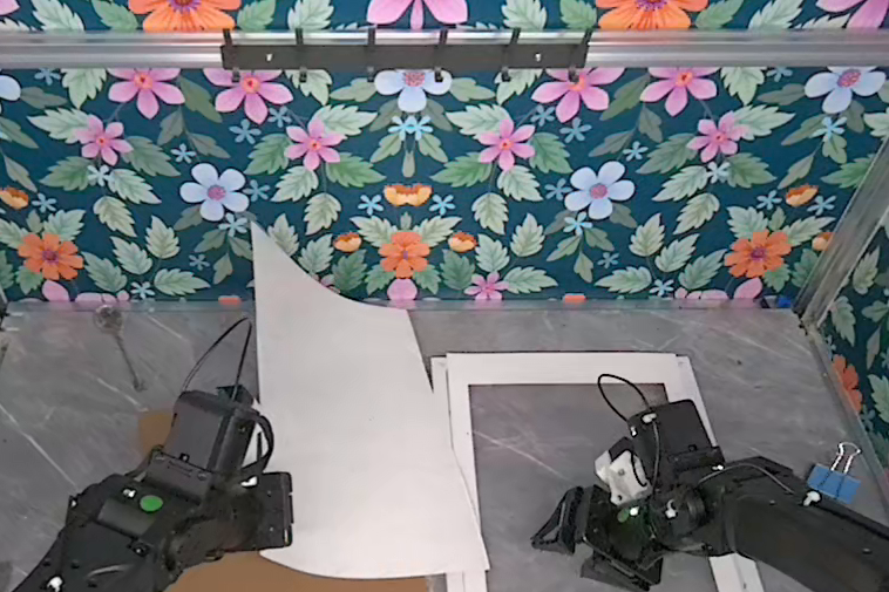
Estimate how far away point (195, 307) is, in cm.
126.4
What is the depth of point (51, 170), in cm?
108.6
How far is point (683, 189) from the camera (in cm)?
112.0
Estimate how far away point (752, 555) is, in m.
0.647
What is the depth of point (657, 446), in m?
0.776
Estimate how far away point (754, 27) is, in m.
0.949
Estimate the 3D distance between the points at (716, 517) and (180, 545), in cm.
41.3
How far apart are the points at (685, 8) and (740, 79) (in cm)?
12.5
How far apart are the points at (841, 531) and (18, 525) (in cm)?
84.6
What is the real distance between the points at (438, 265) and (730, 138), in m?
0.401
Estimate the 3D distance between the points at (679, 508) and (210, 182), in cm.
70.3
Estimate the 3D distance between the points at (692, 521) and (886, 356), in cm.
60.0
